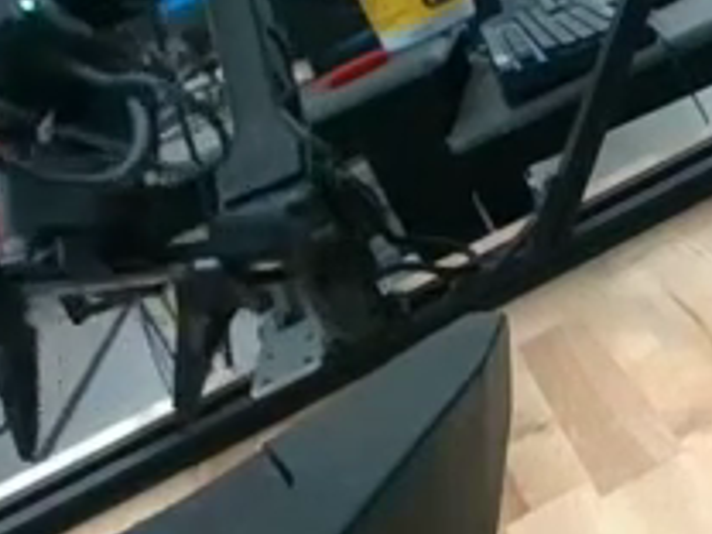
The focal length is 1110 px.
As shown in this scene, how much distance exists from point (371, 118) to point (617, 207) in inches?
15.21

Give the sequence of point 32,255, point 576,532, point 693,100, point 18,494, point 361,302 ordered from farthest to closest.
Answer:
point 693,100 > point 18,494 > point 361,302 > point 32,255 > point 576,532

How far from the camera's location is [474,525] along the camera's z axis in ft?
0.303

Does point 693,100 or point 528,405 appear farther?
point 693,100

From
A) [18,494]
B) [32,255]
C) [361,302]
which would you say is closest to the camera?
[32,255]

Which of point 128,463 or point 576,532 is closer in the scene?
point 576,532

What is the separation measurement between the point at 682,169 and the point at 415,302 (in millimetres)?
220

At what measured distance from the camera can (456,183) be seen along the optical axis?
3.694 ft

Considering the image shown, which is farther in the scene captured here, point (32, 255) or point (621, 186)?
point (621, 186)

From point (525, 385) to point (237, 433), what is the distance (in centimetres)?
23.3

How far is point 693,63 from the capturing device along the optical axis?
1.037 m

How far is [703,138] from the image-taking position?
0.820m

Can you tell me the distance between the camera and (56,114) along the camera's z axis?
0.582m

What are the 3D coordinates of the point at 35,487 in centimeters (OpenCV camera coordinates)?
(-21.2, 15.0, 86.6)

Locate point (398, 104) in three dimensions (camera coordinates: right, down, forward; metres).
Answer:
(0.044, -0.162, 1.120)

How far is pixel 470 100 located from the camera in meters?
1.169

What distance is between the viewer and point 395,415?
8.3 centimetres

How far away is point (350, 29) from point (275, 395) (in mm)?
539

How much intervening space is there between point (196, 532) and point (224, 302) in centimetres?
54.6

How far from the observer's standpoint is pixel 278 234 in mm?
588

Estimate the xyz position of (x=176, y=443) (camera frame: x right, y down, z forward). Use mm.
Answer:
(-112, 115, 804)

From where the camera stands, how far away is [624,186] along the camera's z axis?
81.9cm

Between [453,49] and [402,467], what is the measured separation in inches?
43.19
